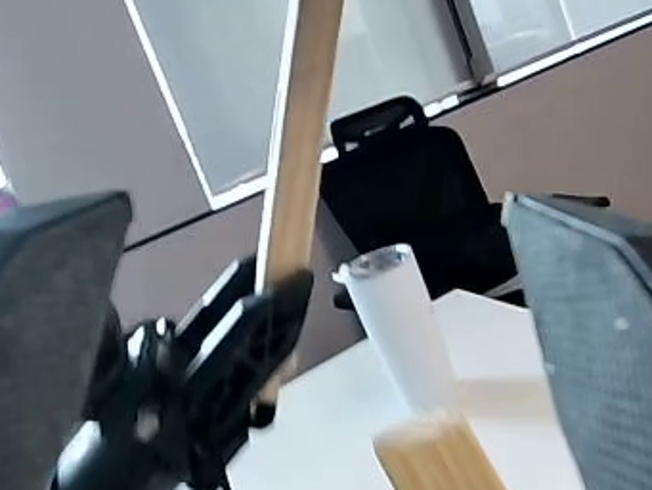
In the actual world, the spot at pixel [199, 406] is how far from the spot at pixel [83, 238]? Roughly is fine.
0.22 m

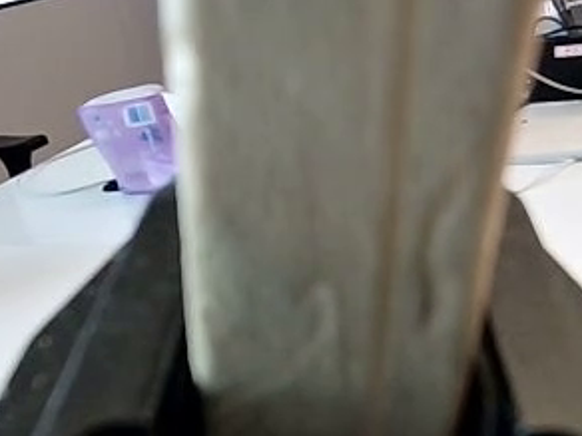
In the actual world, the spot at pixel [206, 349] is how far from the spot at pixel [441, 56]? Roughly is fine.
0.03 m

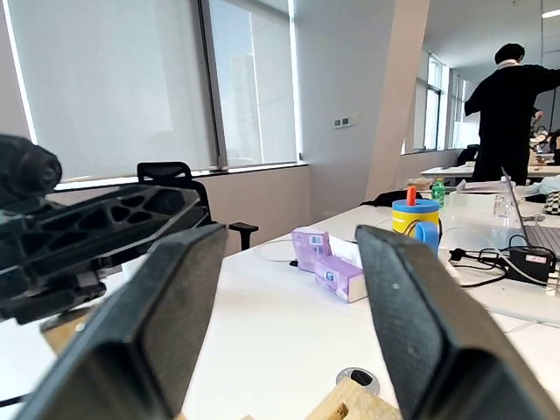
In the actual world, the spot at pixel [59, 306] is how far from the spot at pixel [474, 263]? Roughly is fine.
0.72 m

